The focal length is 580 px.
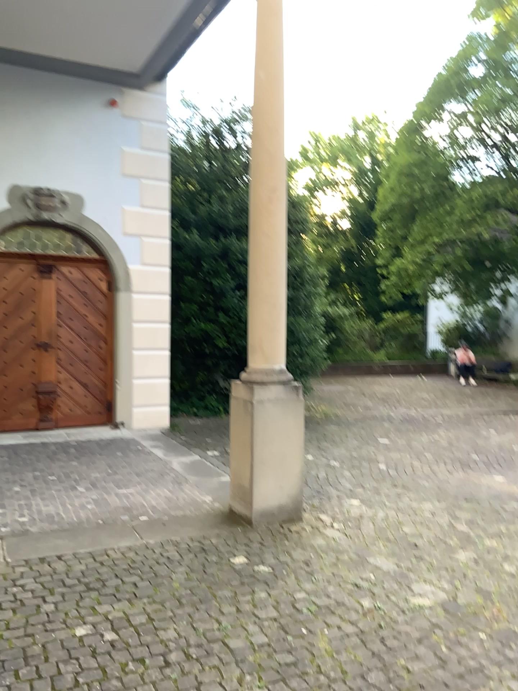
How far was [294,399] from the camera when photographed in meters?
4.30

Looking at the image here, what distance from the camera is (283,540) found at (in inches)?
138

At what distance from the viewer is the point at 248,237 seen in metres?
4.07

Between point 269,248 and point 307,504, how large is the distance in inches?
73.2

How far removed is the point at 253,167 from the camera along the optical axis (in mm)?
4047

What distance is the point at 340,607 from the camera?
2.68 m

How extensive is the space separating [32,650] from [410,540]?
218cm

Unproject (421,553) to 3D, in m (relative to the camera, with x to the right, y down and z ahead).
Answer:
(0.93, 1.23, 3.31)

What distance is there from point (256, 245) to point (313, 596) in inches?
90.6

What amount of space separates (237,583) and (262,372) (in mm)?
1571

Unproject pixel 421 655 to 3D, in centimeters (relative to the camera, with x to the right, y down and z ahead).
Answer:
(65, 127, 231)

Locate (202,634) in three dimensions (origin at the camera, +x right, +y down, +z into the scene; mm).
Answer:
(-235, 1252, 2436)

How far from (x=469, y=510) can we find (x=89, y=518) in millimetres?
2596

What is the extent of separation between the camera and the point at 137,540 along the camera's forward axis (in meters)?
3.47

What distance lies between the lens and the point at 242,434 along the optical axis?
160 inches

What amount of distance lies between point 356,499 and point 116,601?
6.80ft

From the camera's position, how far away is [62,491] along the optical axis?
14.3 ft

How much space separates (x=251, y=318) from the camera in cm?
411
